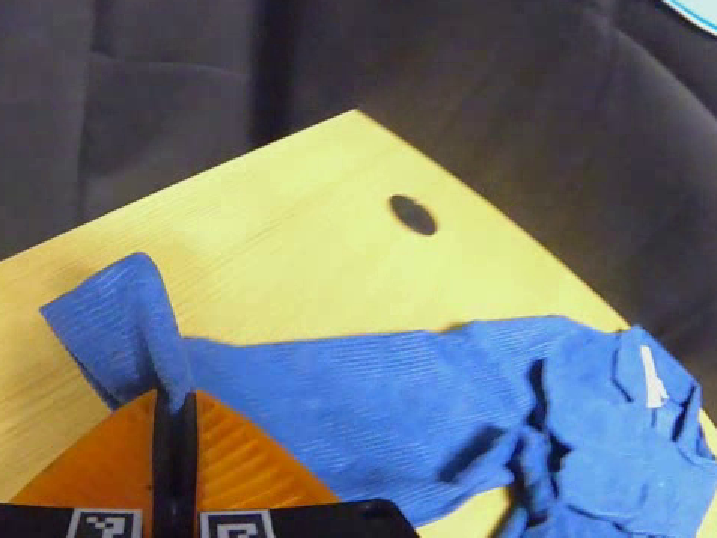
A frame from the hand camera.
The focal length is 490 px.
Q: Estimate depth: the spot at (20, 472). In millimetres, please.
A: 155 millimetres
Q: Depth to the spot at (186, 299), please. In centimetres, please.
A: 25.5 centimetres
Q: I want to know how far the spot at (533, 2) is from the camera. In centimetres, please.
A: 40.6 centimetres
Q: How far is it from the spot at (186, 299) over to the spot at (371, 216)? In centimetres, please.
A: 19.3 centimetres
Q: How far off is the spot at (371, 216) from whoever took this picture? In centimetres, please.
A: 40.0 centimetres
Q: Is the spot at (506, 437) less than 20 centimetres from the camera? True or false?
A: false
